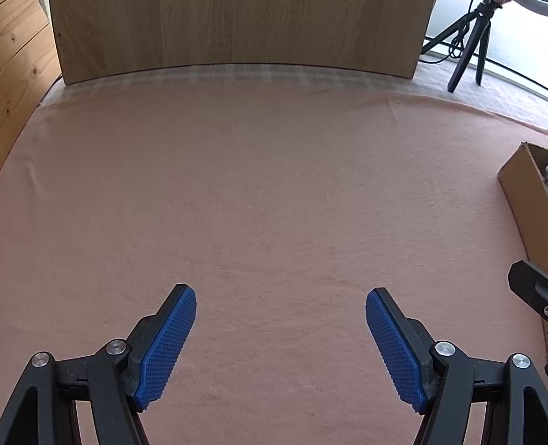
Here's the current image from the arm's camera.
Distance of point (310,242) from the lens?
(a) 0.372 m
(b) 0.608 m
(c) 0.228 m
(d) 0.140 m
c
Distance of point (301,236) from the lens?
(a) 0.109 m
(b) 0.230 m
b
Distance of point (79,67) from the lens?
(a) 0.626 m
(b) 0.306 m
b
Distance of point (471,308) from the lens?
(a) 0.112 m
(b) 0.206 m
b
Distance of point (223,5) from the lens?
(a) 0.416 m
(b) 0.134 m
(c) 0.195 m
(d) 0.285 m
d
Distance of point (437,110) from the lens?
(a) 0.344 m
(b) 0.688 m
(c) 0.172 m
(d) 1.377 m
a
